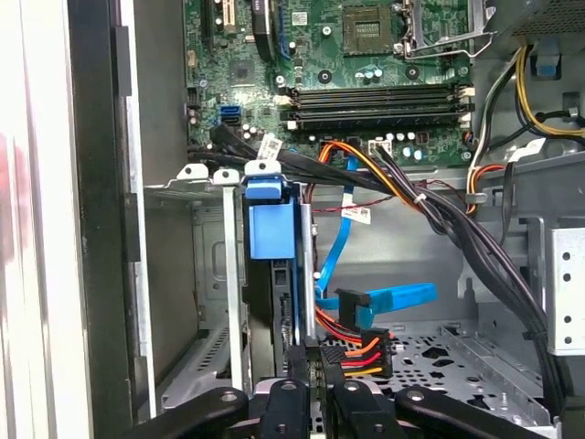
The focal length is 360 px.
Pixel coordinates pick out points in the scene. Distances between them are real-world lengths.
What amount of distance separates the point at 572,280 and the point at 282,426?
0.16m

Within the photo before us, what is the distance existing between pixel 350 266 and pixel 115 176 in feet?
0.74

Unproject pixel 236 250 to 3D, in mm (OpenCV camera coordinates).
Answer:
(-27, 13, 180)

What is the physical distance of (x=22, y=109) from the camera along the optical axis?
337mm

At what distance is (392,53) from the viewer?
0.31 m

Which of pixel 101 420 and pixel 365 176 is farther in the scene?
pixel 365 176

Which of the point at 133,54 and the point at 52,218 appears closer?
the point at 133,54

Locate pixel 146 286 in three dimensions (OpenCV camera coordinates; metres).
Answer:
(-0.067, 0.029, 0.168)

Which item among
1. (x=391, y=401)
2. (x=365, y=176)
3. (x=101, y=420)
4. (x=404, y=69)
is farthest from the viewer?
(x=404, y=69)

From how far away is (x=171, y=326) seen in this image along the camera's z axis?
246mm

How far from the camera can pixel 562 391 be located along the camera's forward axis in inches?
7.35

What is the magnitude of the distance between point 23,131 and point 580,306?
0.44 m

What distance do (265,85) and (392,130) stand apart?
115 mm

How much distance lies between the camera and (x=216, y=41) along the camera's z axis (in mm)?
312

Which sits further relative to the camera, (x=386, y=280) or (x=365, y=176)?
(x=386, y=280)

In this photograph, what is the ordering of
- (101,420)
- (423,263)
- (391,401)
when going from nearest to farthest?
(391,401) < (101,420) < (423,263)

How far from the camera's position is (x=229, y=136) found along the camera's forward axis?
0.843 feet

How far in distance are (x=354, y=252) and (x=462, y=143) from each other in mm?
133

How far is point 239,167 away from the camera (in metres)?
0.26

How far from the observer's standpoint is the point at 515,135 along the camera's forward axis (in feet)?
1.03

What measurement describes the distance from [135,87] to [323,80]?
0.608ft

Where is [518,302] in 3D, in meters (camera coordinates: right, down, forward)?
(0.129, 0.044, 0.202)

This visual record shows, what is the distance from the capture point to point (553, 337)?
17.2cm
